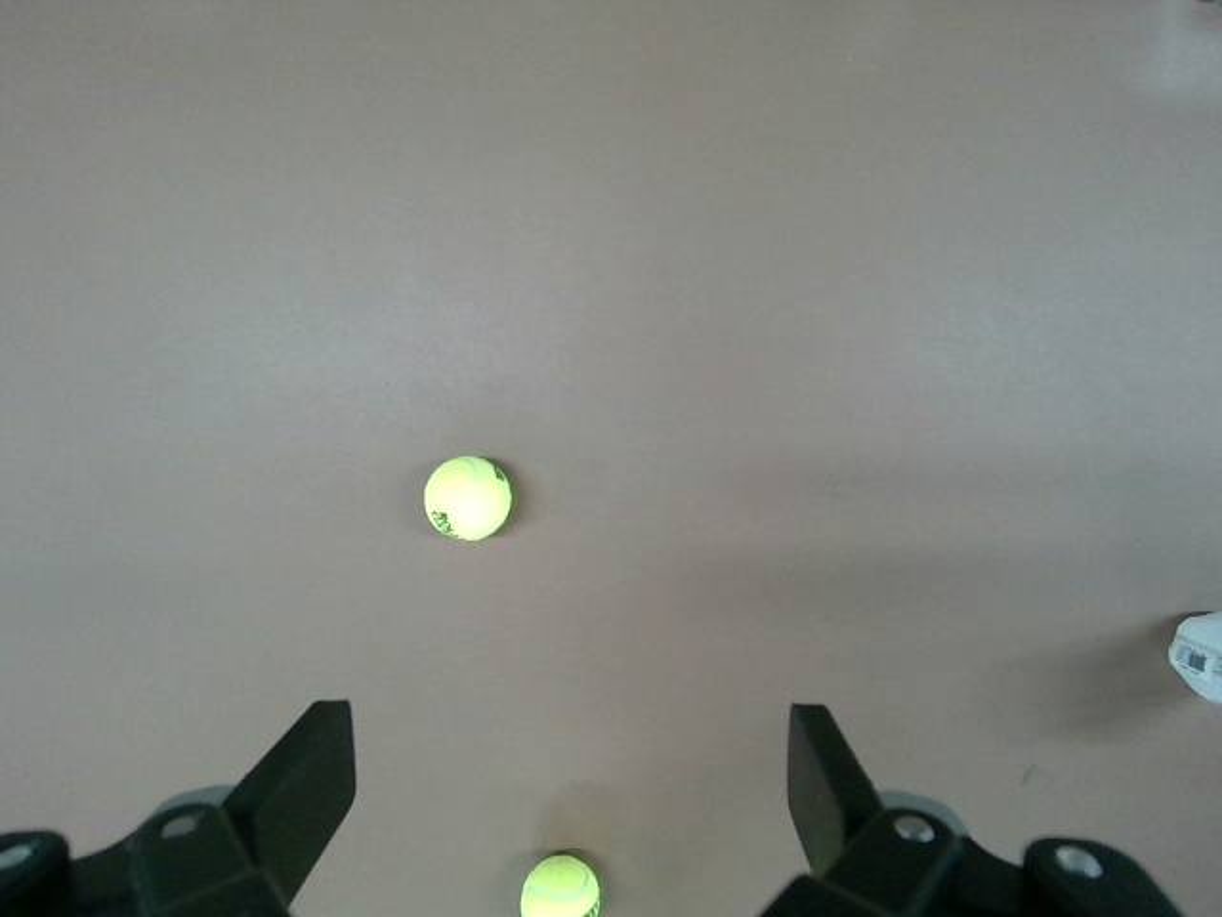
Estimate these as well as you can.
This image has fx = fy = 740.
Give me the width of the tennis ball @ <468, 497>, please. Use m. Use a full sentence. To grasp the tennis ball @ <468, 497>, the gripper must open about 0.068 metres.
How far is the tennis ball @ <468, 497> from where the picture was taken in m? Use a full sentence. The estimated depth of the tennis ball @ <468, 497> from the camera is 0.582 metres.
